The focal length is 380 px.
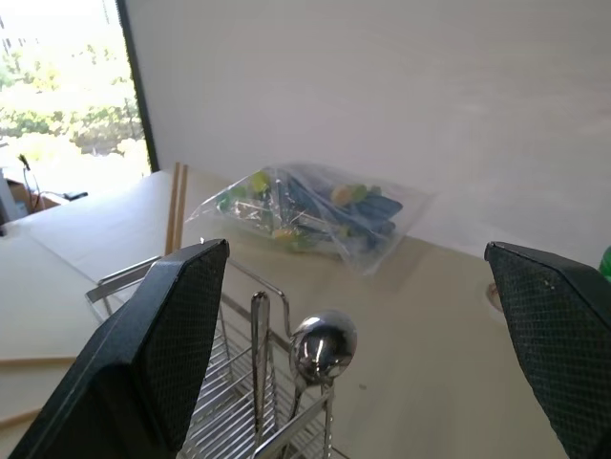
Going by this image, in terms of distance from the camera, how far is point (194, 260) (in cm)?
8.0

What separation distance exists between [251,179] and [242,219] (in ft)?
0.271

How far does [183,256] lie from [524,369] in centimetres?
7.9

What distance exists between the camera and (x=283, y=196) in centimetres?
62.5

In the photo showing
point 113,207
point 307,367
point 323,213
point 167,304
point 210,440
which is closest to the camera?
point 167,304

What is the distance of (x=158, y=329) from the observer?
6.2cm

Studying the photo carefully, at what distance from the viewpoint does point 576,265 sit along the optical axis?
0.245ft

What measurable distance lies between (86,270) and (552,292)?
64.7cm

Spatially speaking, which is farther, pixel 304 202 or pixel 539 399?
pixel 304 202

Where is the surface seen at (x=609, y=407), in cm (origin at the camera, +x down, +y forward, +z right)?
(2.9, 6.0, 5.0)

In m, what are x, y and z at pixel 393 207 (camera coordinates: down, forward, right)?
(-0.036, 0.636, 0.158)

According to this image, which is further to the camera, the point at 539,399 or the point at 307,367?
the point at 307,367

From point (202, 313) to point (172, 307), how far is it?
0.050 feet

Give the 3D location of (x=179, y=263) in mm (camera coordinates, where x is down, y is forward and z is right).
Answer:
(7, 76, -25)

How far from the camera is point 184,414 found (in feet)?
0.230

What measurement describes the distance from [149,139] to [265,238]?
0.761 metres

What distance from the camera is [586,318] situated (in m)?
0.065

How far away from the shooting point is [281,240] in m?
0.591

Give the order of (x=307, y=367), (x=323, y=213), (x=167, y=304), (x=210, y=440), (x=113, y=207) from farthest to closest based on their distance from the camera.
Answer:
(x=113, y=207) > (x=323, y=213) > (x=210, y=440) > (x=307, y=367) > (x=167, y=304)

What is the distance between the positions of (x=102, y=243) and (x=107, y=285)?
16.33 inches

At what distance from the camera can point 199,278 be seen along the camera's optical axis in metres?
0.080

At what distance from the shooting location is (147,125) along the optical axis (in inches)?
46.21

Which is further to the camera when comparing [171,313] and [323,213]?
[323,213]
